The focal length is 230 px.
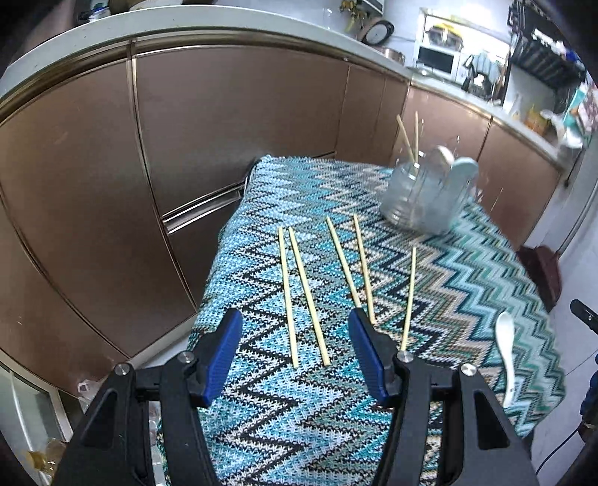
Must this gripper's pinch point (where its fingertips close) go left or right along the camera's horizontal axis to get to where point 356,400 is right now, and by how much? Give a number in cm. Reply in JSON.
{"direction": "right", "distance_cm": 5.3}

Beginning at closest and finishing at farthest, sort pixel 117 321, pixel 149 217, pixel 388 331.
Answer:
1. pixel 388 331
2. pixel 149 217
3. pixel 117 321

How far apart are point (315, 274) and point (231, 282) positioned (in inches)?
3.83

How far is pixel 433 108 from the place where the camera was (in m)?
0.81

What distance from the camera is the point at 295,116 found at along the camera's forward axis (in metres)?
0.48

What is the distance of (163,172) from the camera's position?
1.087ft

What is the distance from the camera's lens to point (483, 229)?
387 millimetres

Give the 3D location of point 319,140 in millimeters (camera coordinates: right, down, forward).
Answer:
(68, -323, 605)

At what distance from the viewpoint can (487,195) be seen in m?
0.82

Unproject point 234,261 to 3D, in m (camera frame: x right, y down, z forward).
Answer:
(-0.074, 0.011, 0.272)

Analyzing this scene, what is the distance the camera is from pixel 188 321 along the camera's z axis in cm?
59.1

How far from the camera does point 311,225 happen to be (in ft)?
1.10

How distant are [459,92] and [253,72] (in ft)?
3.24

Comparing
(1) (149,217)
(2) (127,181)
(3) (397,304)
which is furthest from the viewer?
(1) (149,217)

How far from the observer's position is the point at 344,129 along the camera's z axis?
66.3 centimetres

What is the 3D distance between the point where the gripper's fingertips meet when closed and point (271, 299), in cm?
11.2

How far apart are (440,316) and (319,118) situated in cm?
55.5

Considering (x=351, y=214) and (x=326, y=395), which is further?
(x=351, y=214)

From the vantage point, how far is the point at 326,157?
681 mm

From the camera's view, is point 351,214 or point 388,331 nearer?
point 388,331

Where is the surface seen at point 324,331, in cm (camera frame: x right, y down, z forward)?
(2.9, 7.9, 21.6)

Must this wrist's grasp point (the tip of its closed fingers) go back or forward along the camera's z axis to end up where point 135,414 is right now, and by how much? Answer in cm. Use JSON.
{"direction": "back", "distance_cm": 8.2}

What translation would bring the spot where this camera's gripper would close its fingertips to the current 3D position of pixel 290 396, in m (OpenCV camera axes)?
(-0.004, 0.088, 0.038)

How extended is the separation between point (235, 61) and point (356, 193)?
33.8 cm

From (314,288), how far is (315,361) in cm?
8.5

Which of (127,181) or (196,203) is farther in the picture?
(196,203)

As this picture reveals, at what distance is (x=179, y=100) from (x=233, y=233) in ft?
0.79
